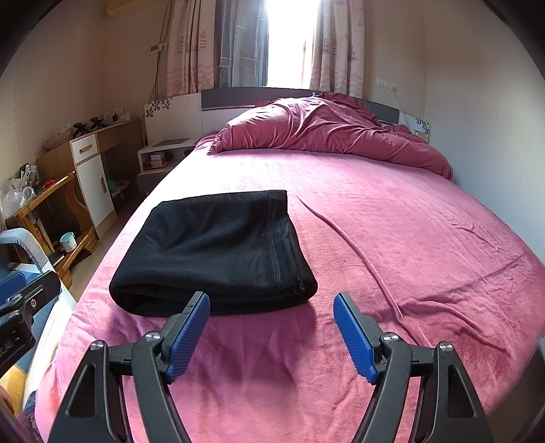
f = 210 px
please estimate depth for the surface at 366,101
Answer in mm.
1435mm
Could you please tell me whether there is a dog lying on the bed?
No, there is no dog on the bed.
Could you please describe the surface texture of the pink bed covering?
The pink covering looks smooth and slightly shiny, with wrinkles and creases.
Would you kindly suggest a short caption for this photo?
Robot gripper facing a bed in a bedroom
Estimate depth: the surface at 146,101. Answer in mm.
1327mm
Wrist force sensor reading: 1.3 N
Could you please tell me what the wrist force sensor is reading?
The wrist force sensor is reading 1.3 N.
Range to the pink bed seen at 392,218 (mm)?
480mm
